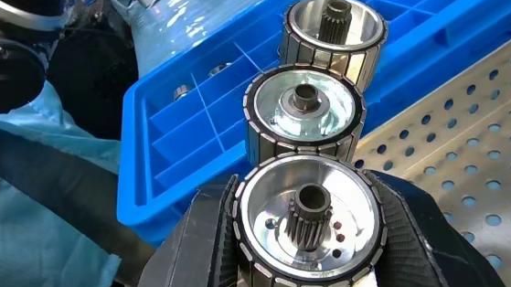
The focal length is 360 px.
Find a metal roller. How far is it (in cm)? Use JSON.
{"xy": [305, 239], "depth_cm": 8.1}
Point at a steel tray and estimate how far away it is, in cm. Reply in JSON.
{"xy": [484, 182], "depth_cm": 18.1}
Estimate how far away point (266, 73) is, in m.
0.117
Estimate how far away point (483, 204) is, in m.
0.173
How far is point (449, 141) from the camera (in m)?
0.207
